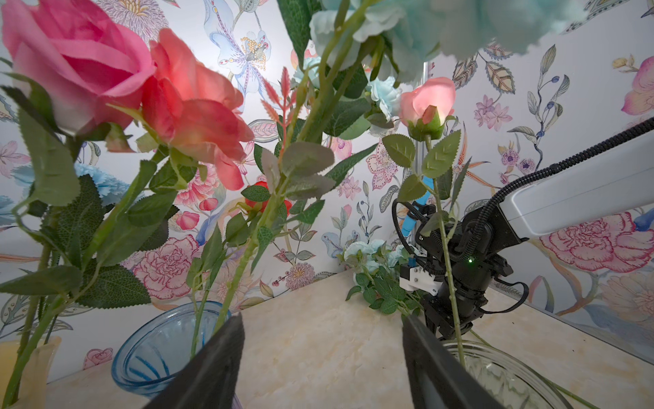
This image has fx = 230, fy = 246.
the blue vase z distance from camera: 23.2 cm
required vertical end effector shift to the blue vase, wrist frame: 14.9 cm down
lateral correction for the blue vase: left
